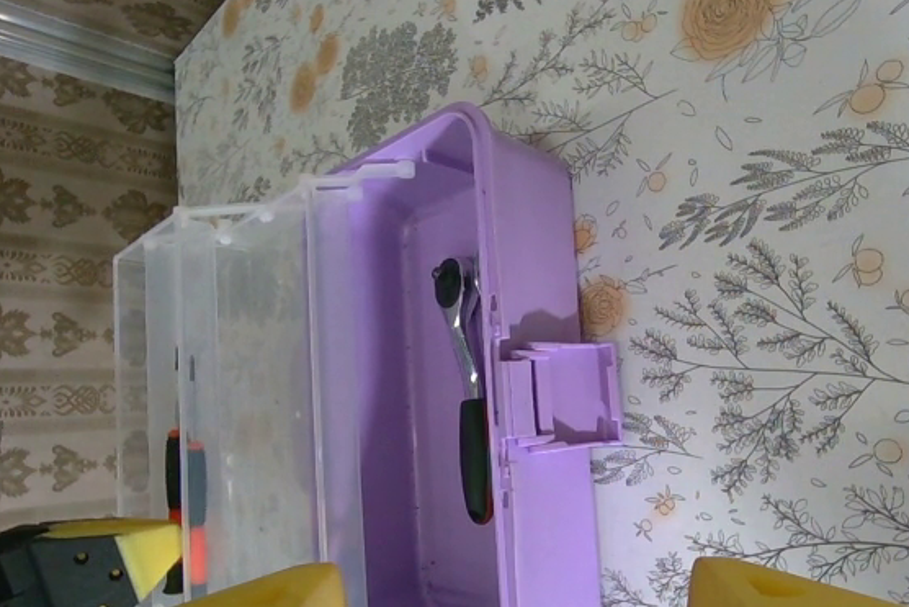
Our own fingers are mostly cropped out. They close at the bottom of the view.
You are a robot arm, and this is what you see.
State whether the ratchet seen at (466,431) appears left or right of the gripper.
a) left
b) right
a) left
How far in front of the tool tip does the ratchet seen at (466,431) sit along the gripper's axis, ignoring sideways offset?
a) 118 mm
b) 230 mm
b) 230 mm
